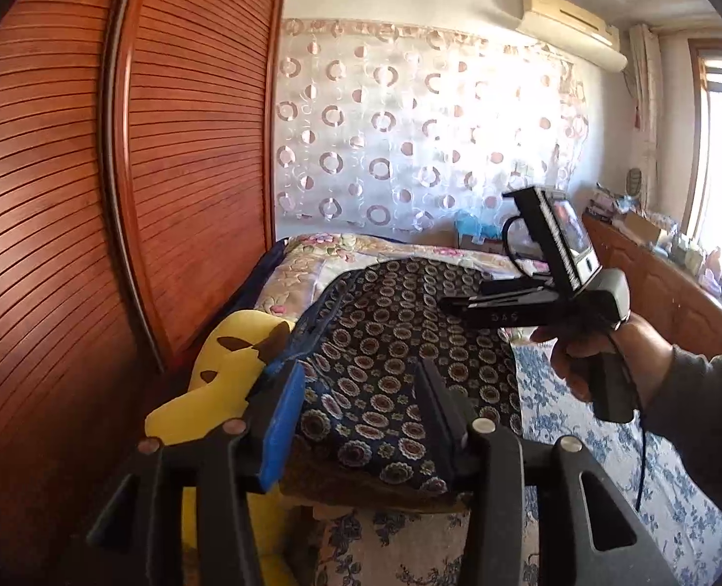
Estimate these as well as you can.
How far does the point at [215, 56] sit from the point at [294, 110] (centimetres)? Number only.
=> 126
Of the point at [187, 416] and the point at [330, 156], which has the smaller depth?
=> point at [187, 416]
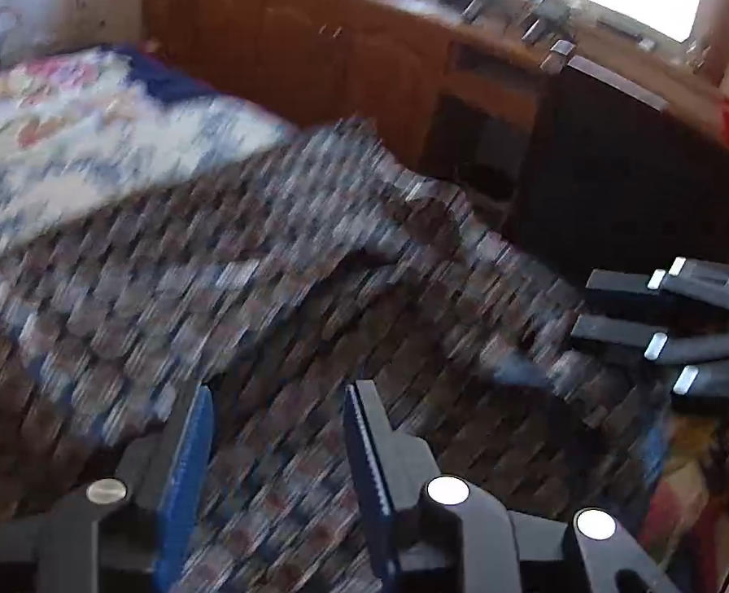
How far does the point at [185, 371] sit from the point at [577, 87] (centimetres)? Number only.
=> 70
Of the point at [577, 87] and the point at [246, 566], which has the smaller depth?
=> point at [246, 566]
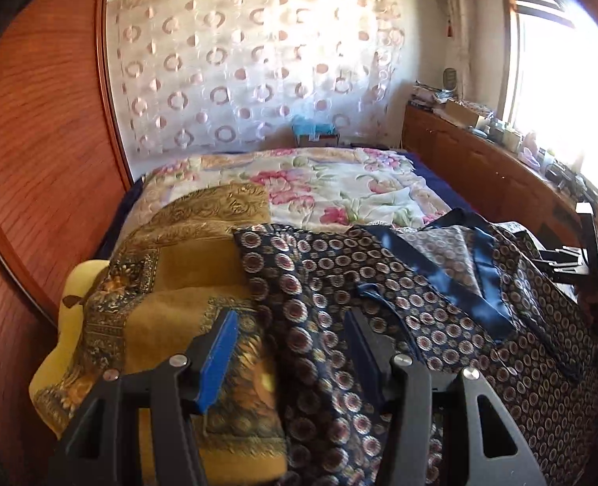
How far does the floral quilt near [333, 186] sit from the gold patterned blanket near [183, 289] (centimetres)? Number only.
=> 87
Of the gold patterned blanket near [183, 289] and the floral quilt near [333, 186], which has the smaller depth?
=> gold patterned blanket
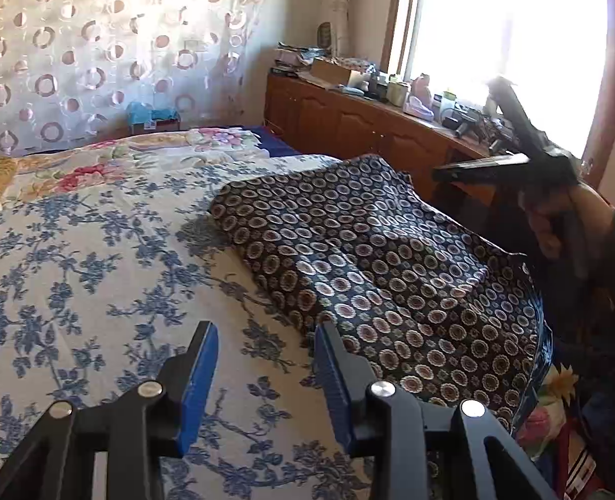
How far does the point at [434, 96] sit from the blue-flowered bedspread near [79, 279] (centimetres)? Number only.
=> 175
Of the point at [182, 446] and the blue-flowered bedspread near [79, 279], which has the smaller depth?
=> point at [182, 446]
